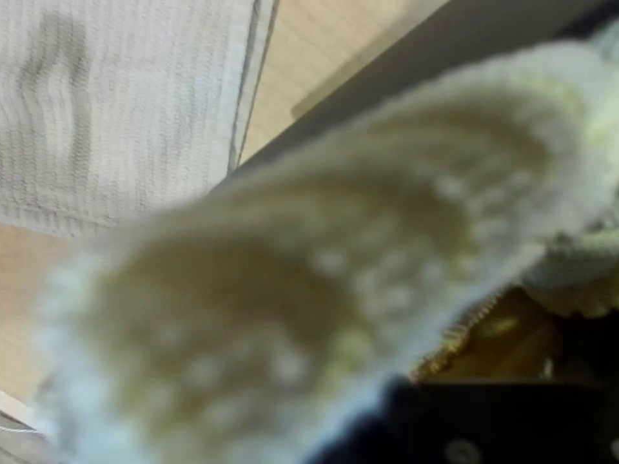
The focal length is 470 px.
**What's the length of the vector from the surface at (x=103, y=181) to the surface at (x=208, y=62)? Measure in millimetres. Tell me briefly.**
Somewhere around 89 millimetres.

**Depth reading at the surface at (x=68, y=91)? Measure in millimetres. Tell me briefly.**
252 millimetres, roughly.

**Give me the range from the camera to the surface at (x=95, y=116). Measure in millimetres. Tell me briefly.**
Estimated at 255 millimetres.

